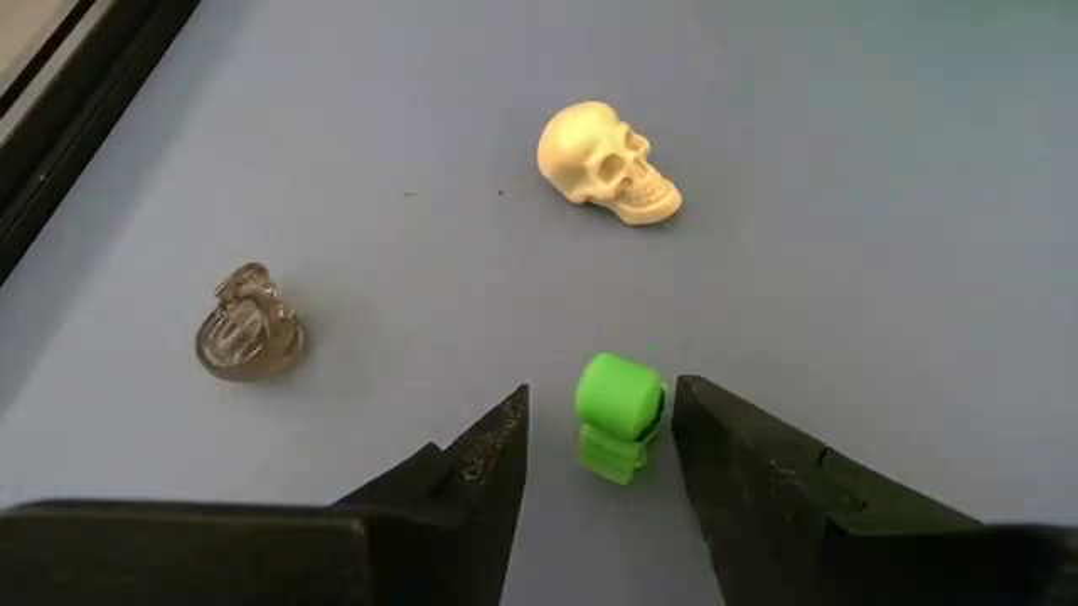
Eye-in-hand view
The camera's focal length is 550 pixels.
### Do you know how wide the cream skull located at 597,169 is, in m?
approximately 0.020 m

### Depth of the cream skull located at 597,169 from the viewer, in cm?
approximately 11.7 cm

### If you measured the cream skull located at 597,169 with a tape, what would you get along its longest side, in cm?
approximately 3.3 cm

